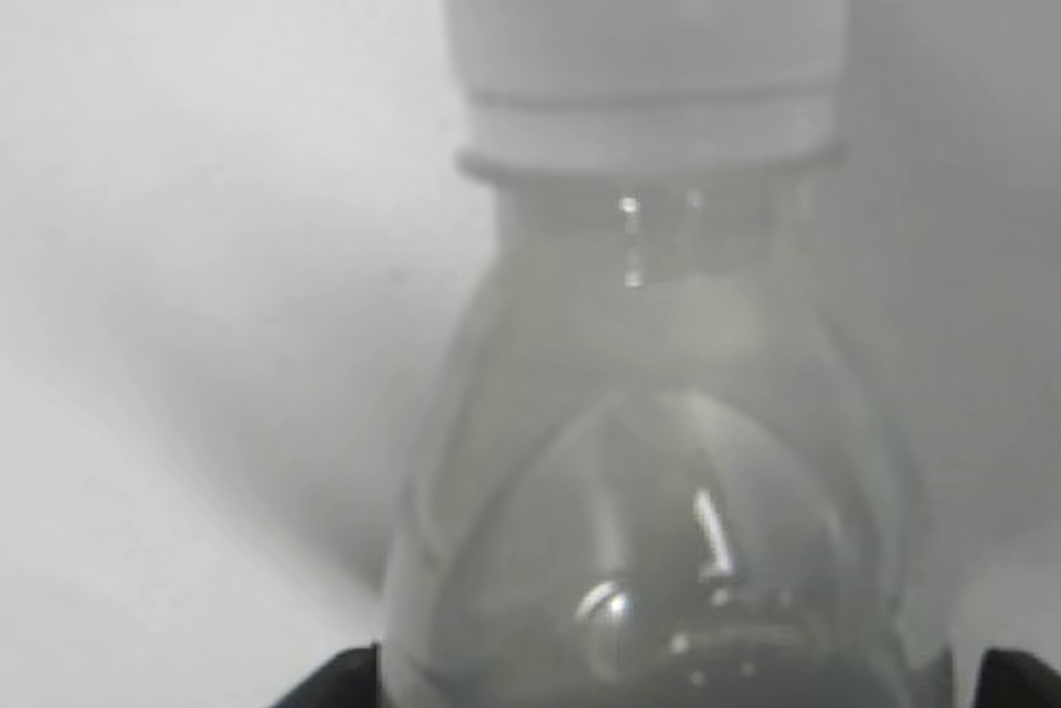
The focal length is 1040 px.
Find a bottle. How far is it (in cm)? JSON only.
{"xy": [660, 613], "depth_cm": 13.2}
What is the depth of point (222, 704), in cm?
15.8
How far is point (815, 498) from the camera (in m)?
0.133
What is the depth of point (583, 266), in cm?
12.4
